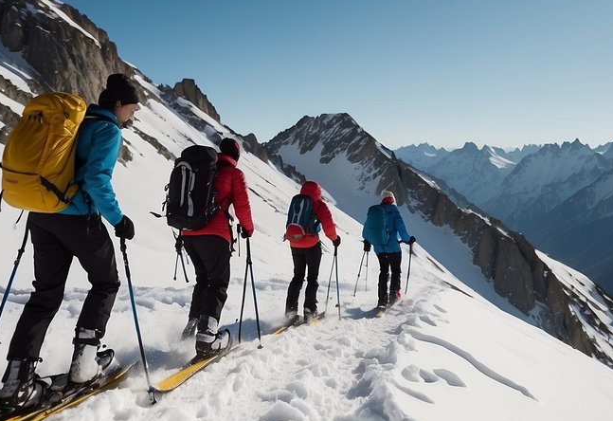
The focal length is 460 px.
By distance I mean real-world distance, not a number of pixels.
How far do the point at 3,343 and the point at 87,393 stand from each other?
1.51 metres

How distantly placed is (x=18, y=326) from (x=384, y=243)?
9397 mm

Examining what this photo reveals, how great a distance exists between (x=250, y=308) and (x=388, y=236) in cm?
433

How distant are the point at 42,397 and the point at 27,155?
91.4 inches

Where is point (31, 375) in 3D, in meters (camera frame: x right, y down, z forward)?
(-2.55, 1.52, 4.98)

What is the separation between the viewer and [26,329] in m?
4.92

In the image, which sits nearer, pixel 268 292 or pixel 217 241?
pixel 217 241

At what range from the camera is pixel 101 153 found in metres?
4.81

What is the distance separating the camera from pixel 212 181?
22.6 ft

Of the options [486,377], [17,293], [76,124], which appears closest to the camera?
[76,124]

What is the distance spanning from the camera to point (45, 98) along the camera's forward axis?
15.6 ft

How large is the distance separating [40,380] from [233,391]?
1874 millimetres

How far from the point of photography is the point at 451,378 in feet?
20.3

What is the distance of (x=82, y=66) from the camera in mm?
76995

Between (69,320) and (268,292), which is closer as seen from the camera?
(69,320)

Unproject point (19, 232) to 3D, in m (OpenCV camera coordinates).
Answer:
(-6.63, 0.41, 11.95)

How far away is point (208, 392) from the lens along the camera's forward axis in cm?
548

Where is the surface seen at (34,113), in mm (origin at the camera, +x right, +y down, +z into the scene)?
(-2528, -962, 4648)

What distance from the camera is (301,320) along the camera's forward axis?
389 inches

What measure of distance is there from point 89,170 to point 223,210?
8.01 feet

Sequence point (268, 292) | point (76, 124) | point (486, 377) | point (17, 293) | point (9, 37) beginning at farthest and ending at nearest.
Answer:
1. point (9, 37)
2. point (268, 292)
3. point (17, 293)
4. point (486, 377)
5. point (76, 124)

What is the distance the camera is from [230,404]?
528cm
